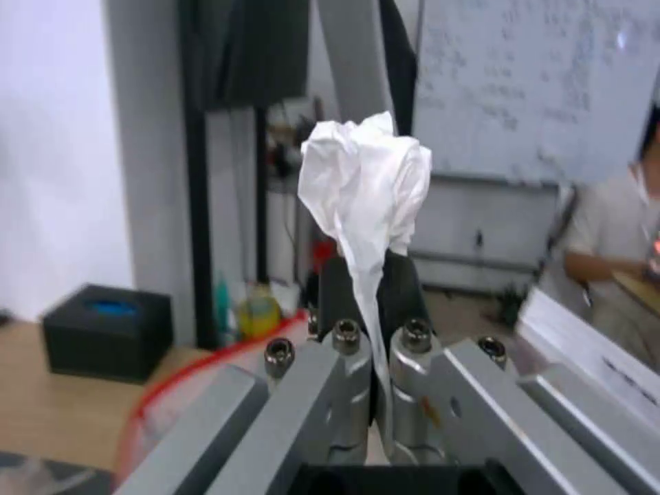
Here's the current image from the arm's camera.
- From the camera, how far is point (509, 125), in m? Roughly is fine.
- I'd say 2.40 m.
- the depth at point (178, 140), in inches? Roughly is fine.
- It's about 33 in away.
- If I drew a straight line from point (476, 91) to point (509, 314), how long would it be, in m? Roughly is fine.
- ~1.36 m
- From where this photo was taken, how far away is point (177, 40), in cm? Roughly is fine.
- I'd estimate 80 cm.
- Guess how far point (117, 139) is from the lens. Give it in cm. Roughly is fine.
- Around 66 cm.
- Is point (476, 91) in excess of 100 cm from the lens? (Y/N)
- Y
